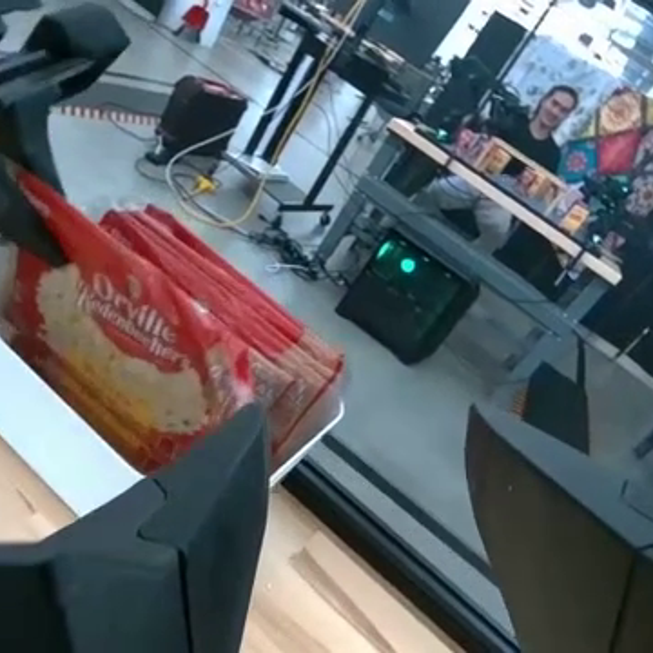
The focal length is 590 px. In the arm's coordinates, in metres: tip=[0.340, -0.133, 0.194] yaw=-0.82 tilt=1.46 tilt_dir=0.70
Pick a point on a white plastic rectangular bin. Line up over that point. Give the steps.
White plastic rectangular bin: pixel (24, 409)
Where the gripper would land: below the picture
Error right in the picture ≈ -0.093 m
Error up in the picture ≈ 0.155 m
Picture right, in the arm's axes = (cos(yaw), sin(yaw)) = (cos(-0.82), sin(-0.82)) = (0.682, -0.731)
Picture up, in the arm's axes = (-sin(yaw), cos(yaw)) = (0.731, 0.682)
Move = error right × picture right + error up × picture up = -0.093 × (0.682, -0.731) + 0.155 × (0.731, 0.682) = (0.050, 0.174) m
New position = tip + move = (0.340, -0.133) + (0.050, 0.174) = (0.390, 0.041) m
Length of the move = √(0.050² + 0.174²) = 0.181 m
Already lined up (within 0.02 m)? 0.181 ≥ 0.02, so no
